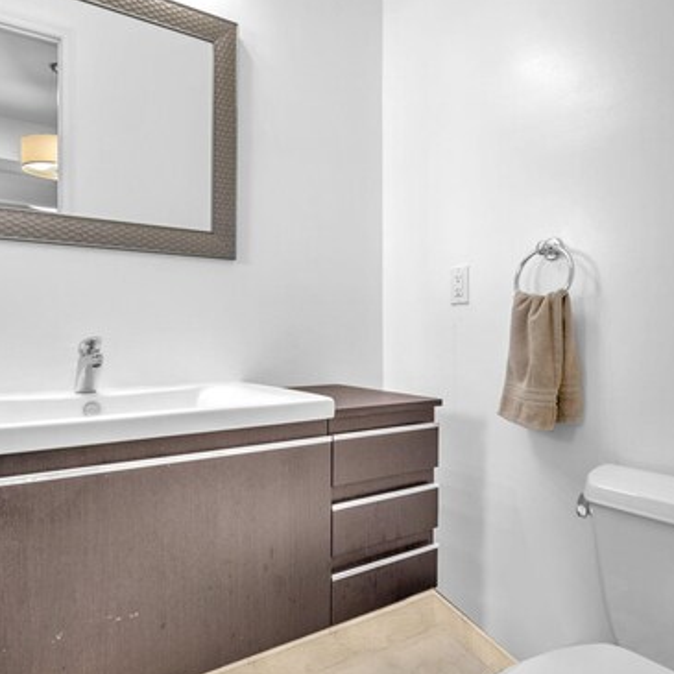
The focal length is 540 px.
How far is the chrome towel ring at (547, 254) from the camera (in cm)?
134.7
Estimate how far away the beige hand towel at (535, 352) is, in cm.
128.1
